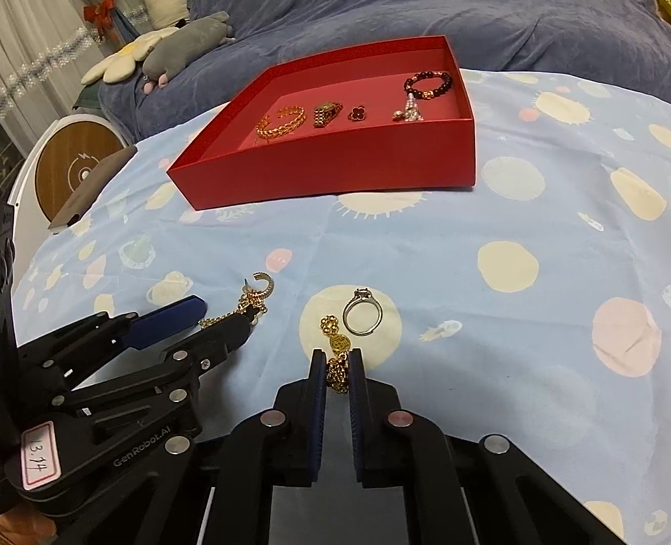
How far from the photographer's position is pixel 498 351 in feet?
0.410

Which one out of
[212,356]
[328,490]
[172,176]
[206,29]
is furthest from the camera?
[206,29]

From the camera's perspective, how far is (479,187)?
0.186m

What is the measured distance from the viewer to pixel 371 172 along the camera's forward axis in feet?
0.638

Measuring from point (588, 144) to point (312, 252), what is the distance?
236 millimetres

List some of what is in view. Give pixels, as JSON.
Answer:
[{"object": "ring", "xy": [362, 314]}]

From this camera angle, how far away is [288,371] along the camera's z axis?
0.489 feet

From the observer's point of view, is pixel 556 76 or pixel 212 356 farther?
pixel 556 76

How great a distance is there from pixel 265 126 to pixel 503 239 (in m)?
0.292

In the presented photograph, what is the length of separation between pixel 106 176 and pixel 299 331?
53.3 centimetres

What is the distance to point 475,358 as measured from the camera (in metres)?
0.127

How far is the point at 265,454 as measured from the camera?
0.065m

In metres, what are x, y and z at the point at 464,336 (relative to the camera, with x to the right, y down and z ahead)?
(0.060, 0.029, 0.135)

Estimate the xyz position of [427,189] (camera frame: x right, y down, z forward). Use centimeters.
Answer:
(6.1, -5.6, 19.8)

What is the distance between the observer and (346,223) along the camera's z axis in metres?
0.198

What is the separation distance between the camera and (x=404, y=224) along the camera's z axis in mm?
185

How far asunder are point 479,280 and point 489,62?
72.3 centimetres

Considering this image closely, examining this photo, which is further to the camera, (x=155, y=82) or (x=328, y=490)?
(x=155, y=82)
